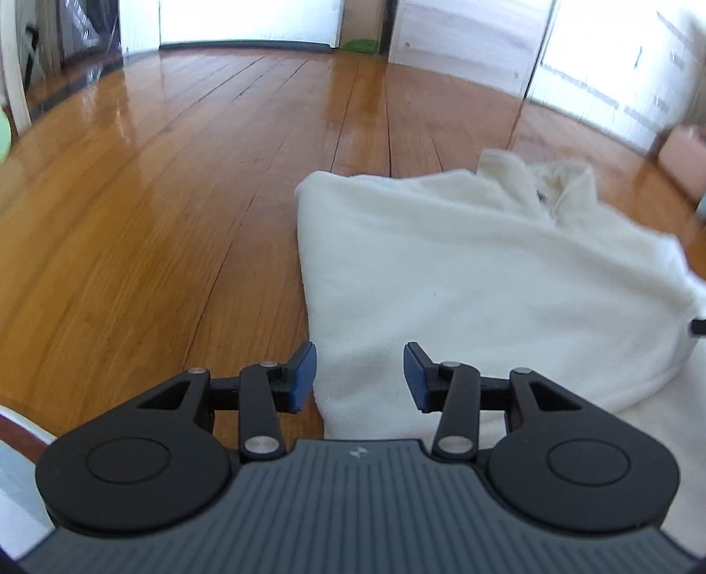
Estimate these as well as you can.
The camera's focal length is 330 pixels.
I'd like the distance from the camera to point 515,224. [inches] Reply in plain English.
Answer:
In this image, the depth of point 515,224 is roughly 10.0 inches.
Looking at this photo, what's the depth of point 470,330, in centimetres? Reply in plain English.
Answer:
From the lens, point 470,330 is about 19.8 centimetres away.
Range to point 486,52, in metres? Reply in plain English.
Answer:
Measured from the camera, point 486,52 is 0.724 metres away.
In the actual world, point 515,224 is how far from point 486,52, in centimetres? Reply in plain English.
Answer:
The segment joining point 515,224 and point 486,52 has a length of 80.0 centimetres.
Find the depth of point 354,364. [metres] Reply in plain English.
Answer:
The estimated depth of point 354,364 from the camera is 0.174 metres.
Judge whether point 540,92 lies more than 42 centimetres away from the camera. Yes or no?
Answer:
yes
